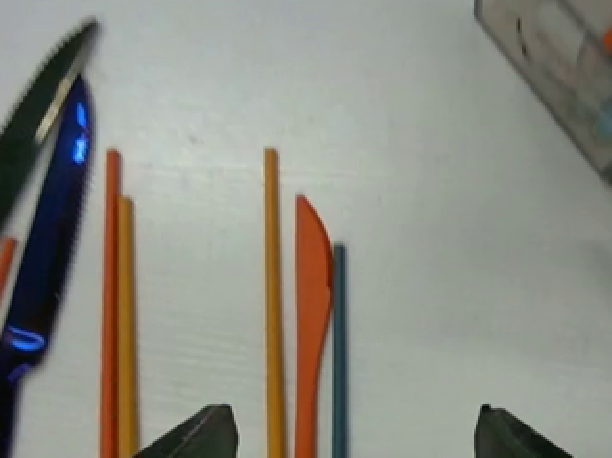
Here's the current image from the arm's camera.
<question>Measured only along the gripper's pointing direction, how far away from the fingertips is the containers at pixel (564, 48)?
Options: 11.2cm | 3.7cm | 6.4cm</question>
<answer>11.2cm</answer>
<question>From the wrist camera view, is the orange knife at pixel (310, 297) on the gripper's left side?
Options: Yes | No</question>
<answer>Yes</answer>
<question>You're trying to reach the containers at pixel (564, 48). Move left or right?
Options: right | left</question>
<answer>right</answer>
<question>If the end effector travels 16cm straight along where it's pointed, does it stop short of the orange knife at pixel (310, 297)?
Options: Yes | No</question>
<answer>No</answer>
